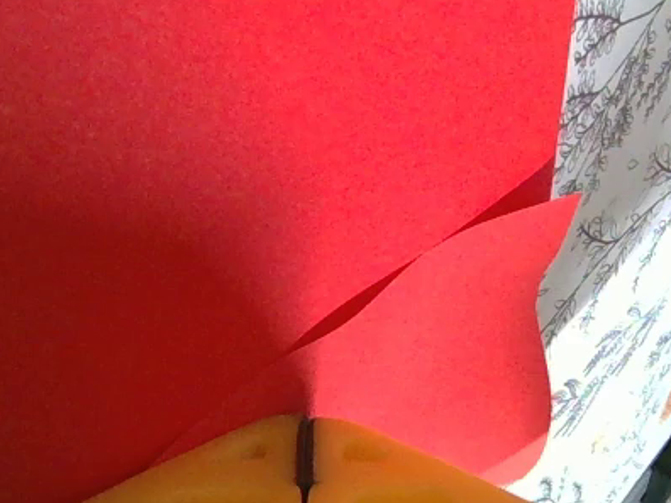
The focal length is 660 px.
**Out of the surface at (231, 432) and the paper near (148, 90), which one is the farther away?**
Of the surface at (231, 432) and the paper near (148, 90), the one with the larger depth is the surface at (231, 432).

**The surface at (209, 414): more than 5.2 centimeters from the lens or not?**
yep

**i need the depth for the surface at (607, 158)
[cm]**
Along the camera's viewing axis, the surface at (607, 158) is 14.1 centimeters out.

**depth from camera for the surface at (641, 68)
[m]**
The estimated depth of the surface at (641, 68) from the camera is 0.134 meters.

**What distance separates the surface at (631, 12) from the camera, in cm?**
The distance between the lens and the surface at (631, 12) is 12.0 centimeters.

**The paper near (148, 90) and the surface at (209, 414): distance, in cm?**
The surface at (209, 414) lies at a distance from the paper near (148, 90) of about 4.1 centimeters.

